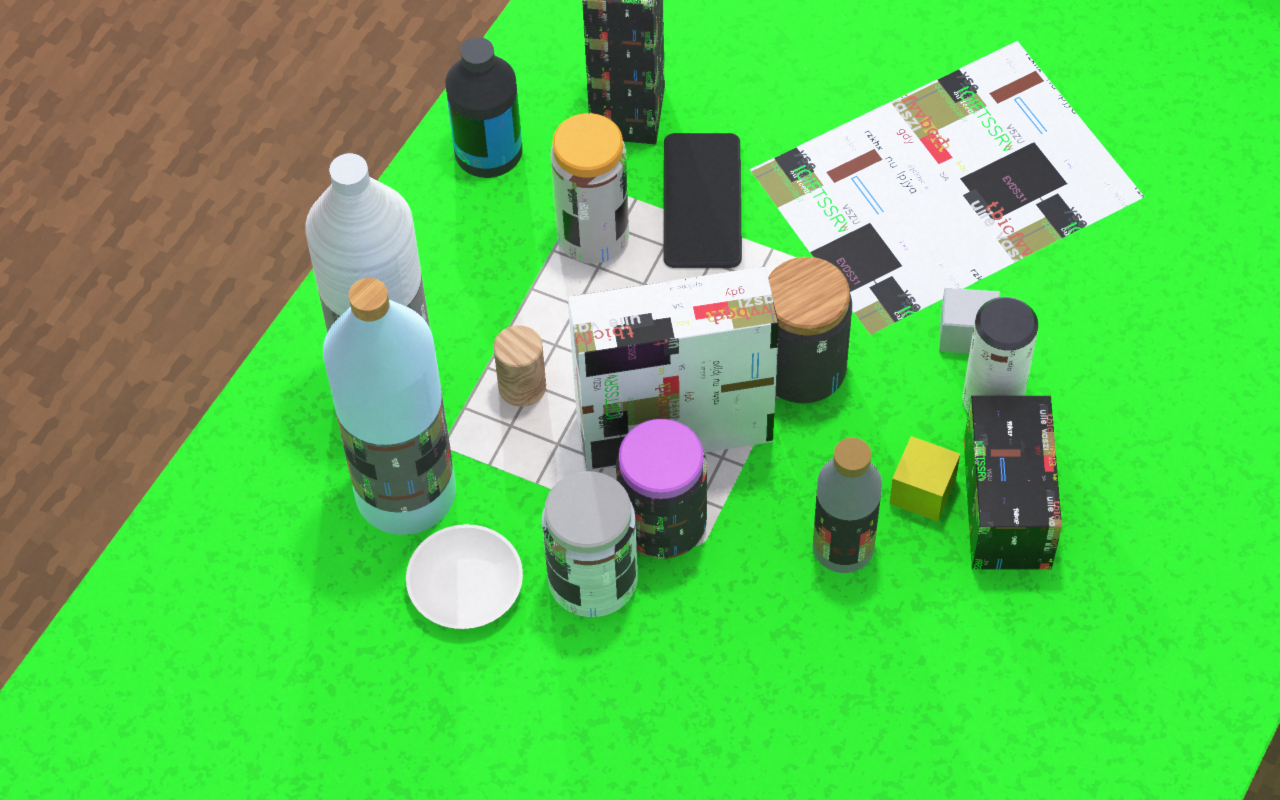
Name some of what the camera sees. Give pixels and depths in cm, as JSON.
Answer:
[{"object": "jar", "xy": [590, 188], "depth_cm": 236.8}, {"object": "can", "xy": [1001, 349], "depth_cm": 227.1}]

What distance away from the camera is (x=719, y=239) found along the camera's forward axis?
2478 millimetres

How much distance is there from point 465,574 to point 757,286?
35.3 cm

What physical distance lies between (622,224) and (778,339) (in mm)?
213

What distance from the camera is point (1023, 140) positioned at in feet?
8.331

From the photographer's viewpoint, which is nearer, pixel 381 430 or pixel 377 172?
pixel 381 430

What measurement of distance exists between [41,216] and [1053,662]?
1537 mm

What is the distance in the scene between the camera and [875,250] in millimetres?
2479

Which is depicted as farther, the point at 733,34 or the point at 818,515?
the point at 733,34

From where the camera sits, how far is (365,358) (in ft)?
6.962

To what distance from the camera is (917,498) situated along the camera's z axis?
2.317 m

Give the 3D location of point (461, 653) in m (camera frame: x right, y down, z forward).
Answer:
(-0.149, 0.212, 2.280)

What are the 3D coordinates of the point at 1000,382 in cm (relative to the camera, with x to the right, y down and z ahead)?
(30.6, -1.5, 231.5)

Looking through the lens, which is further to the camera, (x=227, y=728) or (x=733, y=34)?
(x=733, y=34)

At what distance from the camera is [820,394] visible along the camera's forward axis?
2.382m

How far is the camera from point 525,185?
8.280 ft

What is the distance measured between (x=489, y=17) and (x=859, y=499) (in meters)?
1.388

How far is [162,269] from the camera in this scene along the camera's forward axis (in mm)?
3240
